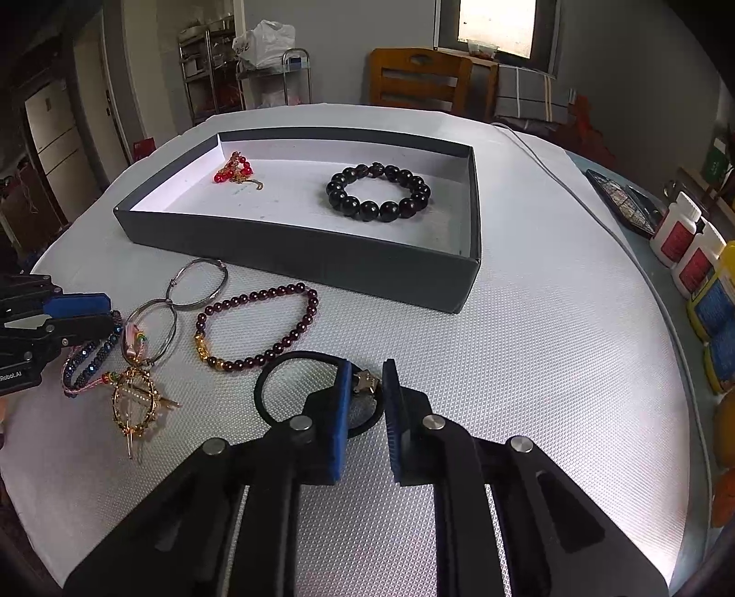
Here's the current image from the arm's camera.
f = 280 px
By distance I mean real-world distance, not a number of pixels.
- Straight-line distance, pixel (562, 464) to pixel (388, 186)? A rough figure will do.
- About 24 centimeters apart.
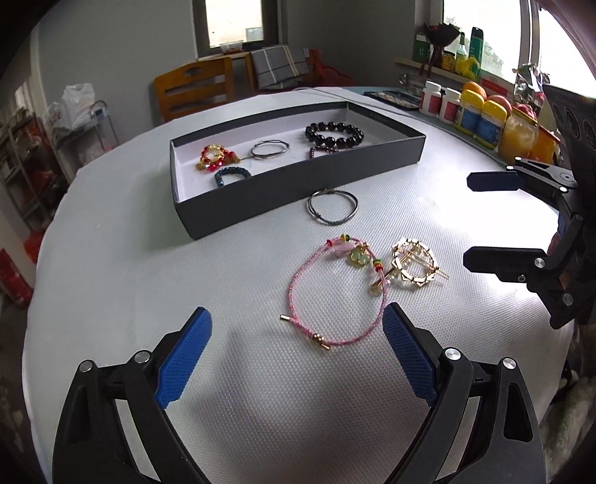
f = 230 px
- Straight-line distance, pixel (356, 133) to pixel (326, 65)? A rough figure will do.
- About 126 centimeters apart.
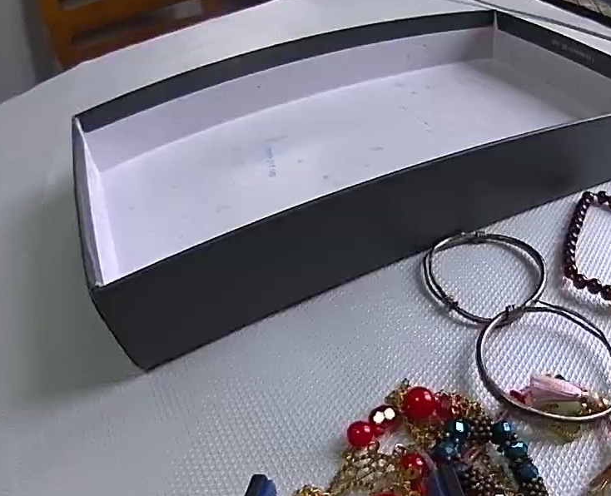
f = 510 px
- Straight-line distance, pixel (341, 282) to pixel (410, 319)? A rough figure will do.
- About 3 centimeters apart.
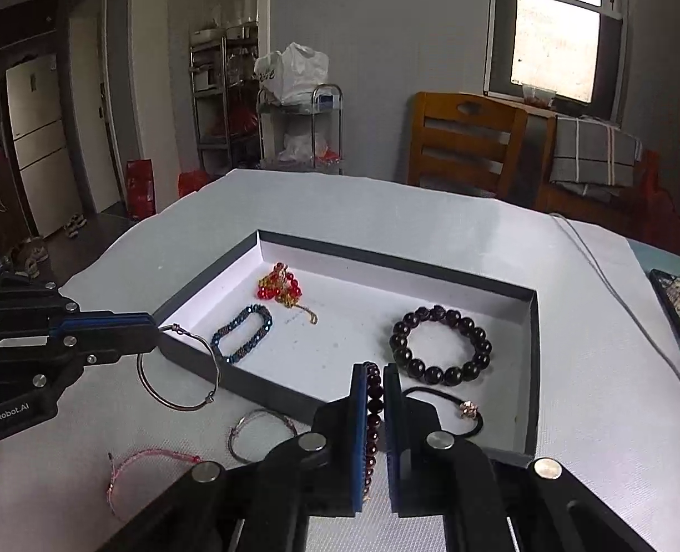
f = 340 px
- Straight-line distance, pixel (327, 101) to pixel (273, 110)? A rough figure will do.
- About 21 centimeters apart.
